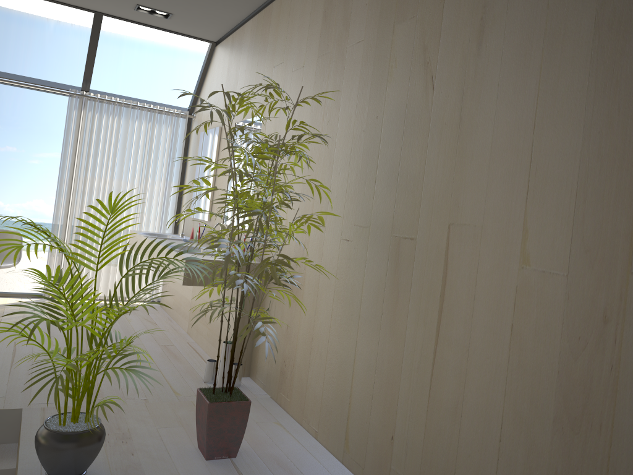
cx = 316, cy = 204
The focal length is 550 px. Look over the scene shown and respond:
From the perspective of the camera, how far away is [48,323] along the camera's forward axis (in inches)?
75.7

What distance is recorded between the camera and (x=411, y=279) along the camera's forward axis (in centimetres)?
227

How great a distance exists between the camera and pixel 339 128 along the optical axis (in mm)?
2981

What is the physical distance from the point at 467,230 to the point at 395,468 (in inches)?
40.2

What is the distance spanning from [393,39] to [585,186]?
1318 mm

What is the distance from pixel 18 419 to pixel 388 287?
6.46 feet

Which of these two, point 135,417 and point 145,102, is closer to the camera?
point 135,417

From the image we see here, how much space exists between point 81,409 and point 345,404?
137 cm

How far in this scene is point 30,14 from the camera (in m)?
14.4

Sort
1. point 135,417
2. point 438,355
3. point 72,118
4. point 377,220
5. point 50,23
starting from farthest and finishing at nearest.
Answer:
point 50,23, point 72,118, point 135,417, point 377,220, point 438,355

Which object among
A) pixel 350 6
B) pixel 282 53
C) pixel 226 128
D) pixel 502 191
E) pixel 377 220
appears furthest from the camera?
pixel 226 128

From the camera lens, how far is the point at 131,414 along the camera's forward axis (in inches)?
112

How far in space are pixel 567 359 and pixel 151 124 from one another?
16.7ft

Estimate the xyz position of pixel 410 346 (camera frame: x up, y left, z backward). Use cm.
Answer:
(-58, -38, -222)

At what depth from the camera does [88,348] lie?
393cm

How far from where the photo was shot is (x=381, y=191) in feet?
8.34

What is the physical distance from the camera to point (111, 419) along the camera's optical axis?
2755 millimetres

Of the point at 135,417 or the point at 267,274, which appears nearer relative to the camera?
the point at 267,274

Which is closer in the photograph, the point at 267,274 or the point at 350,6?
the point at 267,274

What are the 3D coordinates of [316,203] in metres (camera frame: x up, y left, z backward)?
(0.00, 0.00, -3.13)

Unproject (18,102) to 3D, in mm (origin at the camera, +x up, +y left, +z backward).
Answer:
(2671, 7793, -14297)

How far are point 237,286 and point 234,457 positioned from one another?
787mm

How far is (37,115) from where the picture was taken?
14506 mm
